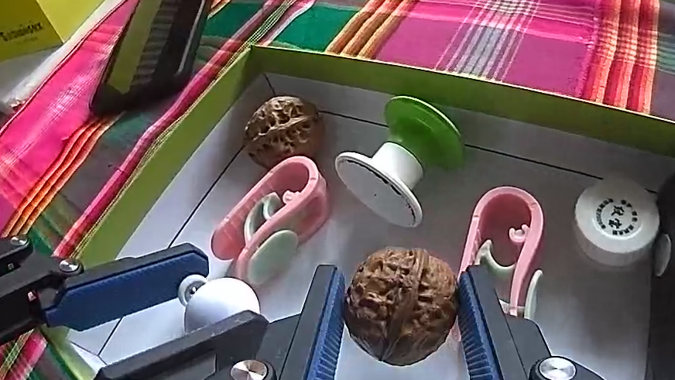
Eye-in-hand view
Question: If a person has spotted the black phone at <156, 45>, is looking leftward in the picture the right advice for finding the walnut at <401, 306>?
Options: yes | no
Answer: no

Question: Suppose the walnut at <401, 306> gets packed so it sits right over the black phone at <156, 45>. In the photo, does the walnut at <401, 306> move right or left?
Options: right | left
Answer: left

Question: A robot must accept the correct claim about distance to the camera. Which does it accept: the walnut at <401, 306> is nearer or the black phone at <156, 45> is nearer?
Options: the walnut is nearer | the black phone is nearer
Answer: the walnut is nearer

